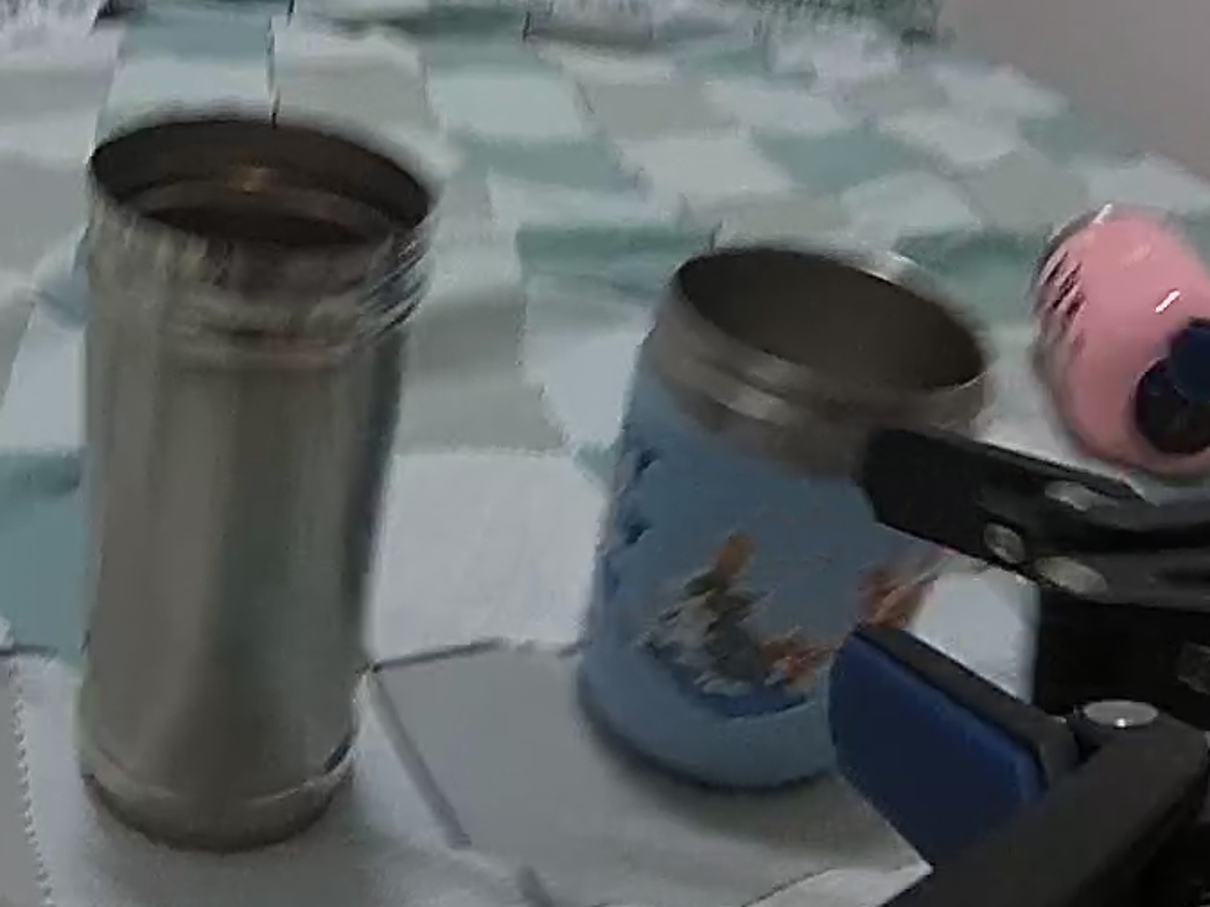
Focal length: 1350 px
- If this photo were rotated 180 degrees, which would then sit nearer the top edge, the blue cartoon cup at pixel (747,554) or the tall steel cup at pixel (248,254)?
= the blue cartoon cup
- For an arm entering from the left edge of the camera's view, which of the tall steel cup at pixel (248,254) or the blue cartoon cup at pixel (747,554) is first in line?
= the tall steel cup
- If a scanner moves across this frame left to right, which of the tall steel cup at pixel (248,254) or the blue cartoon cup at pixel (747,554) gets scanned earlier?
= the tall steel cup
